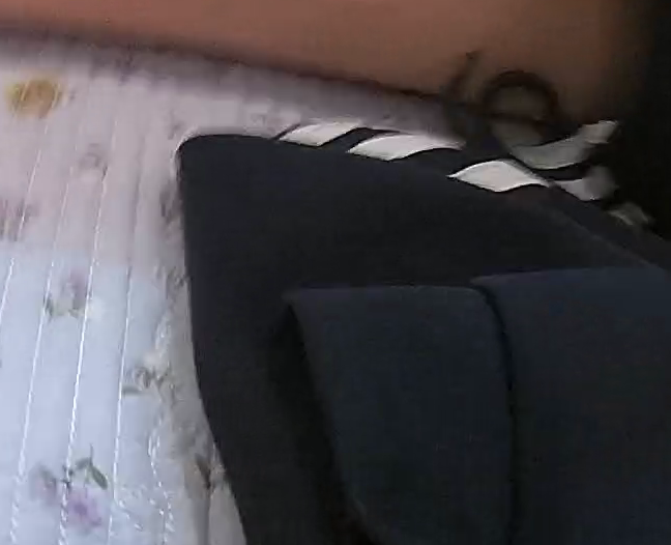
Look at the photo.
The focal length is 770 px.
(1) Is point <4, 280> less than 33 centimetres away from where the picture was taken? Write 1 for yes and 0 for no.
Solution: 1
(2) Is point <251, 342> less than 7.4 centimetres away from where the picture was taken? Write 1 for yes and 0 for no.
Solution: 0
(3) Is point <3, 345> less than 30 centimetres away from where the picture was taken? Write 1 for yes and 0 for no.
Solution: 1
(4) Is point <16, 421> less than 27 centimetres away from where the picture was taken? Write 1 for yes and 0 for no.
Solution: 1
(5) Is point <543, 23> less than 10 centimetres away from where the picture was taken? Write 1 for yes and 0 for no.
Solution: 0
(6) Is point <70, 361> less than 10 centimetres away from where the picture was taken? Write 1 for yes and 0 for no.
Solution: 0
